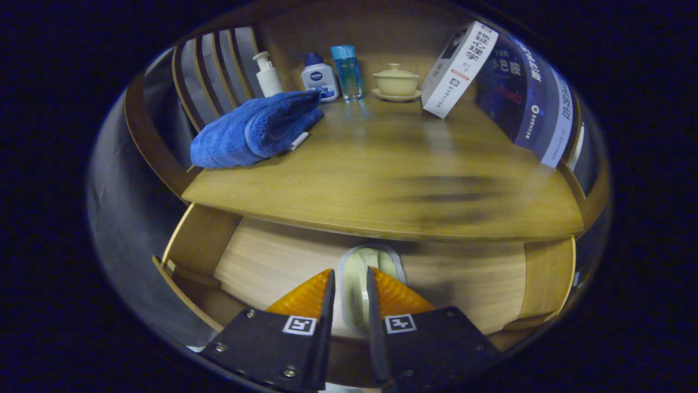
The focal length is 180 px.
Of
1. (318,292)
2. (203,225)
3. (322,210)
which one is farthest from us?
(203,225)

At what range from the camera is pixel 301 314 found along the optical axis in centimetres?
7.4

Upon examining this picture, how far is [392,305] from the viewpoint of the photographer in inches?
3.26

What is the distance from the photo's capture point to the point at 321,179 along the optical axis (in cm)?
14.8

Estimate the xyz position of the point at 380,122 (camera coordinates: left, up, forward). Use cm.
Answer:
(-3.4, 11.9, 20.4)

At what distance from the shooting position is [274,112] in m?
0.144

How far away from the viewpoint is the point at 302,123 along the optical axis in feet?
0.644

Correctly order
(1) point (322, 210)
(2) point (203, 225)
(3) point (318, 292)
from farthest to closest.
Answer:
(2) point (203, 225) → (1) point (322, 210) → (3) point (318, 292)

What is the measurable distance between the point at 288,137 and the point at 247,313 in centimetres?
18.8

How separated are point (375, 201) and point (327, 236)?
0.439 ft

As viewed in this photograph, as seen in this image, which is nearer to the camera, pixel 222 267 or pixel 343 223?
pixel 343 223

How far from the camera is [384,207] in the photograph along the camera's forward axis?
121mm

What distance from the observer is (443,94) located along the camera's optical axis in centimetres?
16.2

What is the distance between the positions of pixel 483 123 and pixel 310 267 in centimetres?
34.7

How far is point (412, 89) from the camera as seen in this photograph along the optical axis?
0.218m

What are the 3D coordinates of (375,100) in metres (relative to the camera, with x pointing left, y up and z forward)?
(-0.040, 0.211, 0.268)

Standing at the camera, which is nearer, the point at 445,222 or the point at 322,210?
the point at 445,222

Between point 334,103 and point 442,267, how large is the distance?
350 millimetres

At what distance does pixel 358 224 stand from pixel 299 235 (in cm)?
15.8

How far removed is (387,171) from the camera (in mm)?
143

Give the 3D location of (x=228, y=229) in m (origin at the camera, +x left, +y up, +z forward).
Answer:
(0.220, -0.052, 0.256)

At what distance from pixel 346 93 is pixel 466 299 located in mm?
407

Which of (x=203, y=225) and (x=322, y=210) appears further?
(x=203, y=225)
